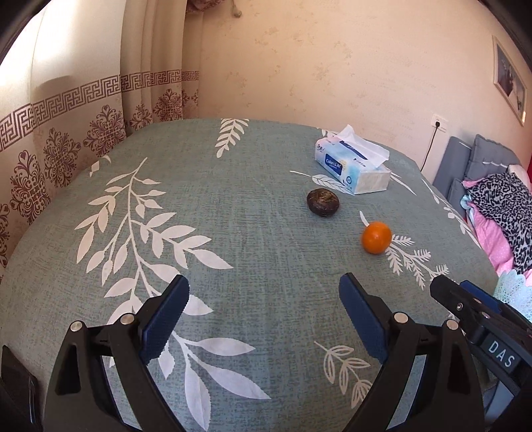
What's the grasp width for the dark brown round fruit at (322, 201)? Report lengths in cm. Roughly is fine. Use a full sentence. For the dark brown round fruit at (322, 201), the width is 4cm.
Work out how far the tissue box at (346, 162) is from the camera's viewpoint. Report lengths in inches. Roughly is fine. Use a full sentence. From the viewpoint of this photo, the tissue box at (346, 162) is 12in away.
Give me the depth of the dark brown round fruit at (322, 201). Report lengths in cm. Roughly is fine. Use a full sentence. The dark brown round fruit at (322, 201) sits 25cm from the camera.
